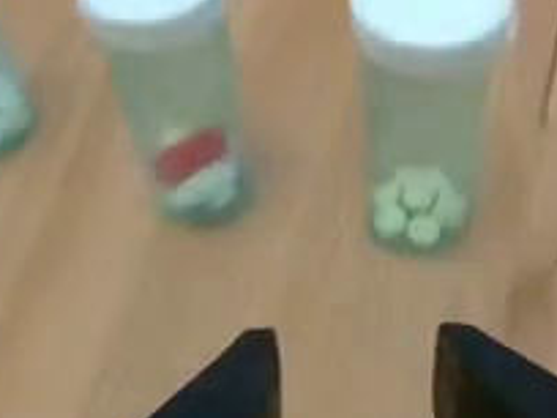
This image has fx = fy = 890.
### What's nearer the camera in this picture, the spot at [372, 255] or the pale green medicine bottles @ [187, 72]?
The pale green medicine bottles @ [187, 72]

### Estimate, in the real 3D scene, the distance from the pale green medicine bottles @ [187, 72] to the spot at [470, 290].
2.8 inches

### depth from camera for the spot at [470, 290]
7.1 inches

### Estimate depth: the spot at [241, 263].
7.4 inches

### Is the spot at [252, 91] less than 20 inches out from the lens? Yes or no?
Yes

### Tell me how far into the scene the spot at [1, 198] sits, measured from the camera.
8.0 inches

